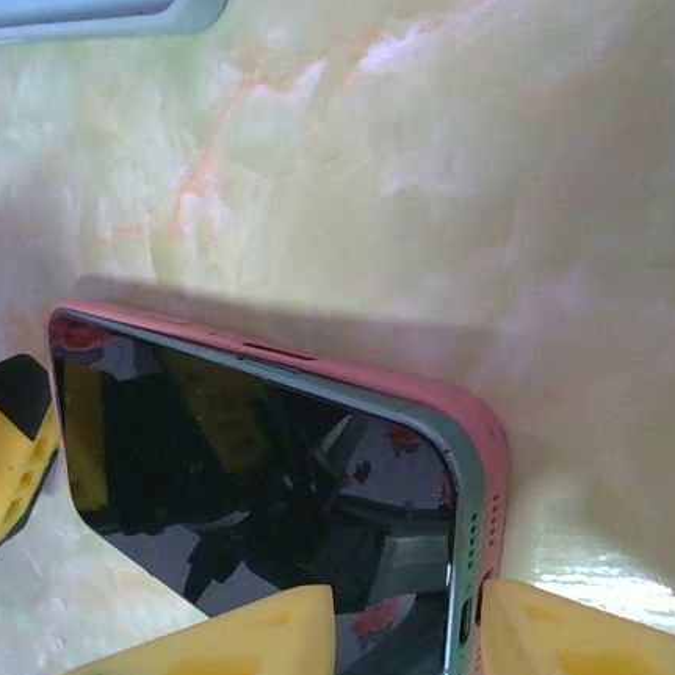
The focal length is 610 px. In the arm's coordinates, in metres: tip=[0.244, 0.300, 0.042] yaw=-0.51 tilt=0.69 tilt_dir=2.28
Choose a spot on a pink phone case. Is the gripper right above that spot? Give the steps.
Pink phone case: at (443, 397)
Where the gripper would land: (452, 578)
Offset right in the image: about -0.008 m
Offset up in the image: about 0.027 m
Image right, in the arm's axes = (cos(yaw), sin(yaw)) = (cos(-0.51), sin(-0.51)) = (0.873, -0.488)
Image up, in the arm's axes = (-sin(yaw), cos(yaw)) = (0.488, 0.873)
Move = offset right * image right + offset up * image up = -0.008 * (0.873, -0.488) + 0.027 * (0.488, 0.873) = (0.006, 0.027) m
Goal = tip + move = (0.244, 0.300) + (0.006, 0.027) = (0.250, 0.327) m
Distance to move = sqrt(0.006^2 + 0.027^2) = 0.028 m
Lined up (within 0.02 m)? 0.028 >= 0.02, so no
